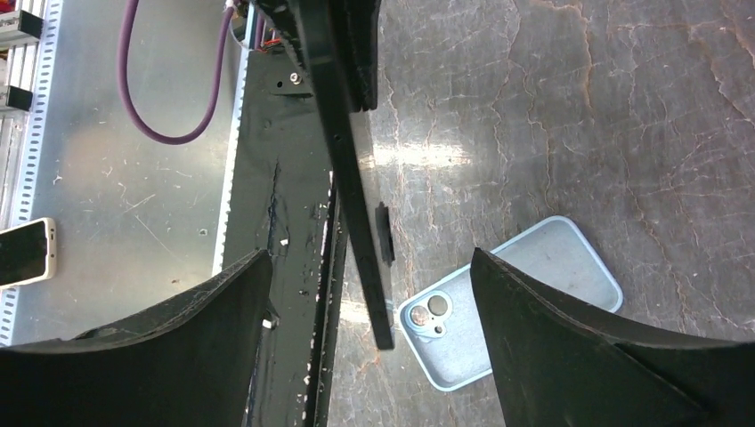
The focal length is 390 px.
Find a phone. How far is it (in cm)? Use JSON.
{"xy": [27, 240], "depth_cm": 50.5}
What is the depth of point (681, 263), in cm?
25.0
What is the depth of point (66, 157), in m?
0.507
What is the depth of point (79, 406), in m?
0.056
